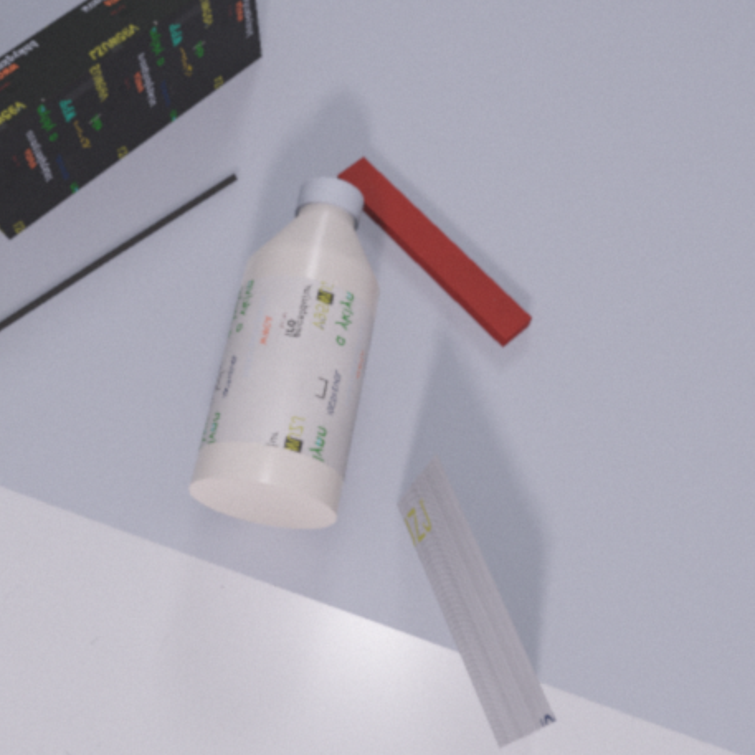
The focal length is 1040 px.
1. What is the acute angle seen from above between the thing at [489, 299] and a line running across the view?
48 deg
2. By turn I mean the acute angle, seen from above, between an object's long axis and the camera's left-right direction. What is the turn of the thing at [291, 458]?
80 deg
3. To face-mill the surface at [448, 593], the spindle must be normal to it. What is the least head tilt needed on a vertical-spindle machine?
74 deg
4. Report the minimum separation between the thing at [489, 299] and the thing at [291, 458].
1.6 centimetres
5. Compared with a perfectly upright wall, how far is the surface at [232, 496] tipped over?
0 deg
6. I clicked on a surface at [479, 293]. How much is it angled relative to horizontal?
0 deg
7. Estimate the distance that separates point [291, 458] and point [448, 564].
7.9 centimetres
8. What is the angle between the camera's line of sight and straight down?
24 deg
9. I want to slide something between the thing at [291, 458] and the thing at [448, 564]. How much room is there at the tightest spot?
2.8 centimetres
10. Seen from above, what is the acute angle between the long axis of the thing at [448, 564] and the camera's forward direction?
25 deg
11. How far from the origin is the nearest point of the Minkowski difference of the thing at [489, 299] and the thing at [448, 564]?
7.9 centimetres
